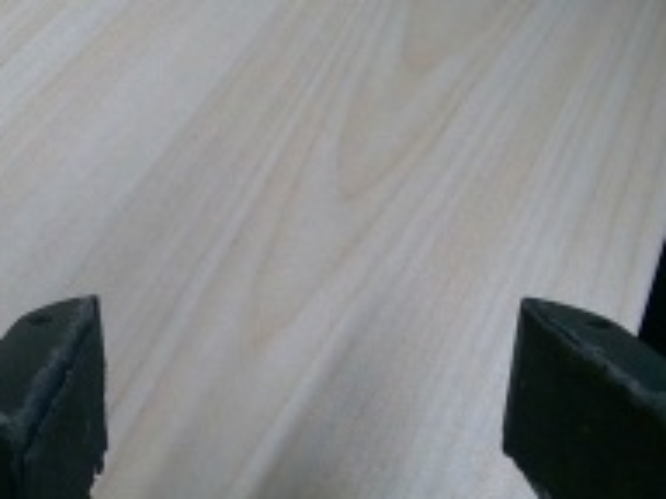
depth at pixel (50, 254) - 14 cm
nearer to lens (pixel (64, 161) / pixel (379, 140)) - pixel (64, 161)
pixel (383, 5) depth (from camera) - 20 cm
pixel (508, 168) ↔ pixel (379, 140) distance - 3 cm
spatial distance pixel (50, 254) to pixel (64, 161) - 2 cm
